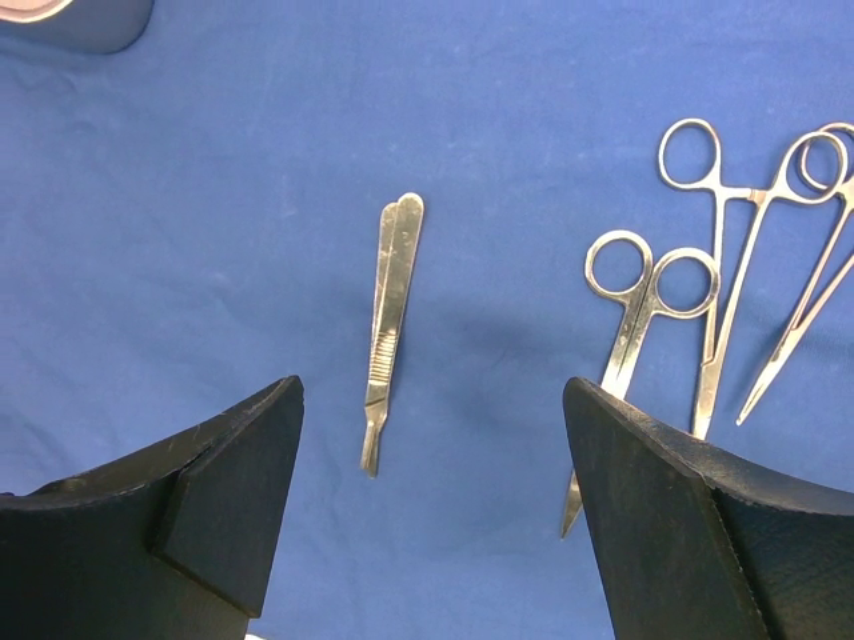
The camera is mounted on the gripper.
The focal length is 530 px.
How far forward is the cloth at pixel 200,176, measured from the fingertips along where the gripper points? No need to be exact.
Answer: 13 cm
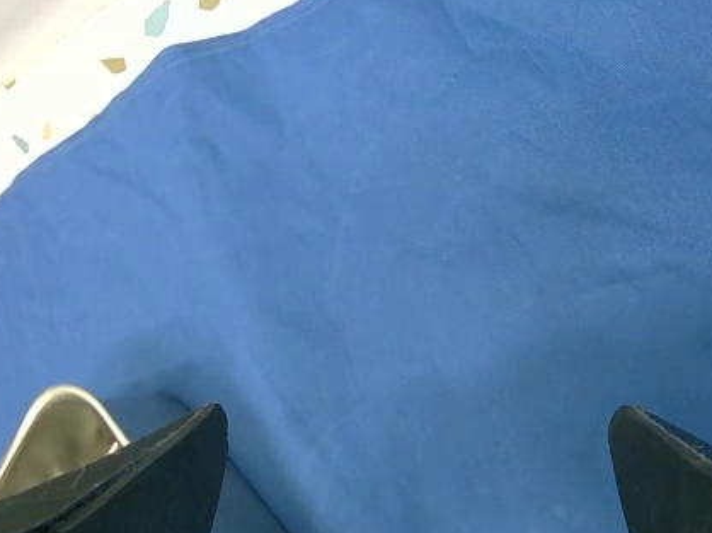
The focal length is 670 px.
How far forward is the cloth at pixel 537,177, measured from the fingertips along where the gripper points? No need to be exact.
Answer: 8 cm
